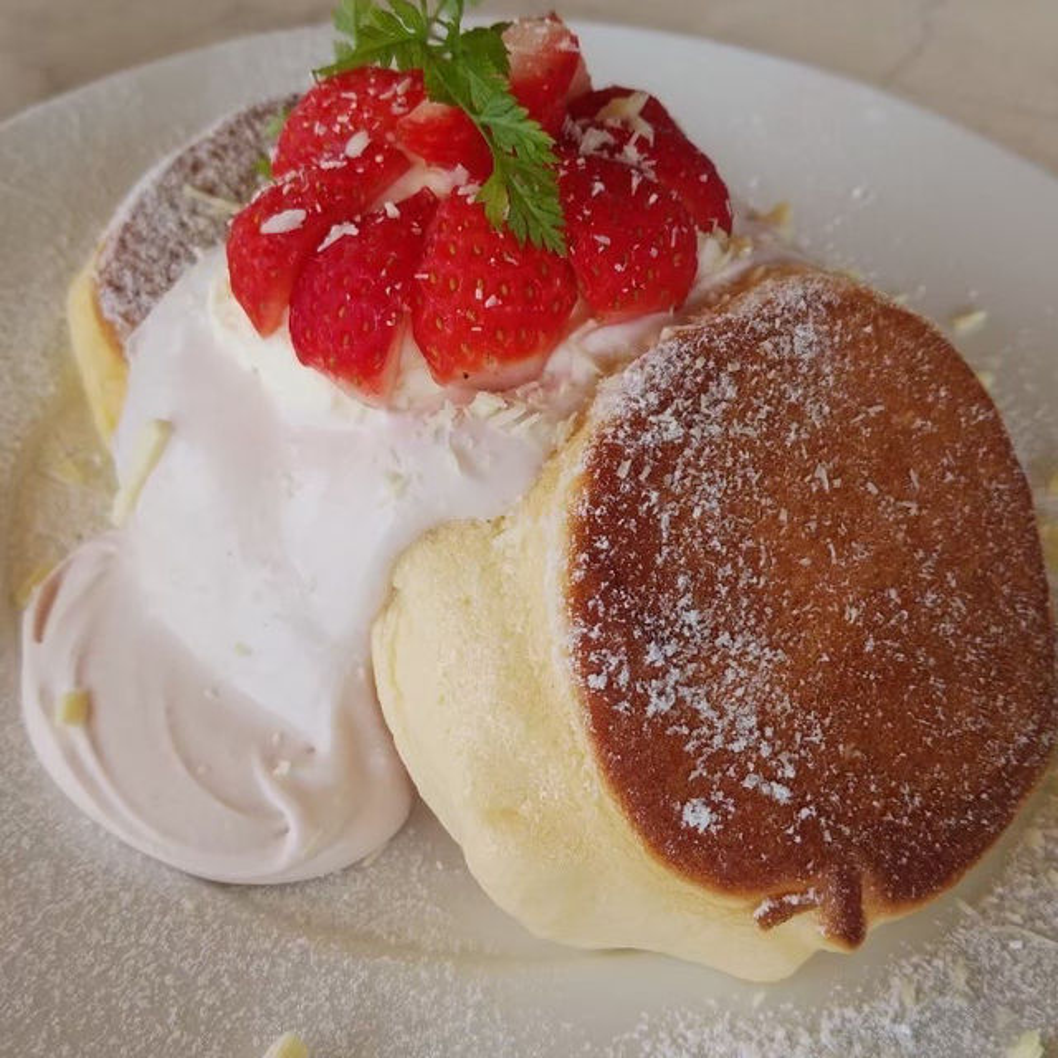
(1) Could you estimate how far the strawberry at (361, 296) is from the camera?
A) 0.32 m
B) 0.50 m
Solution: A)
(2) I'm wondering how far the white chocolate shaving at (141, 467) is from the strawberry at (361, 296).
A) 0.06 m
B) 0.03 m
Solution: A)
(3) In this picture, how far from the camera is the pancake at (741, 640)?
A) 0.15 m
B) 0.32 m
C) 0.70 m
D) 1.54 m
Solution: B)
(4) what is distance of the golden brown pancake at (161, 247) to the camera
A) 0.40 m
B) 0.19 m
Solution: A)
(5) In the actual world, the pancake at (741, 640) is how far from the surface at (387, 888)?
A) 0.14 m
B) 0.08 m
Solution: B)
(6) Check: the white chocolate shaving at (141, 467) nearer than 0.8 m to camera?
A) Yes
B) No
Solution: A)
